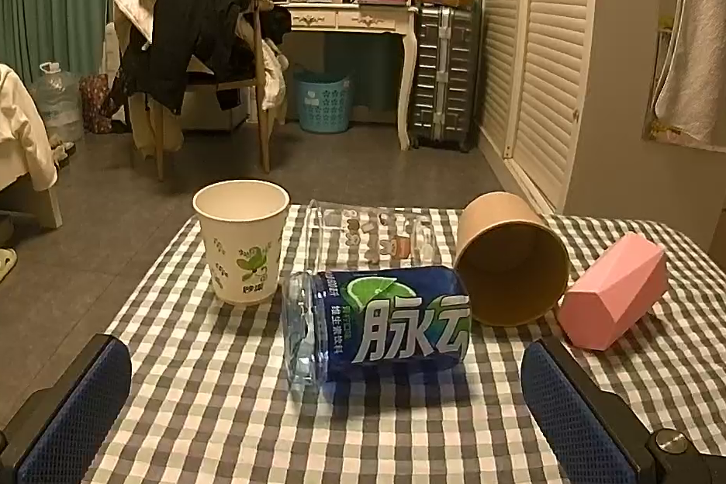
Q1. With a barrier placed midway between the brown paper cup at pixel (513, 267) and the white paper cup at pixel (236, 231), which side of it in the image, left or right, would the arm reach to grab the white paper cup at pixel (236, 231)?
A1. Left.

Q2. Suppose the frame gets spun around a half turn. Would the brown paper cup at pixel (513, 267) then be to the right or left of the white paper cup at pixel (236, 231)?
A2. Left.

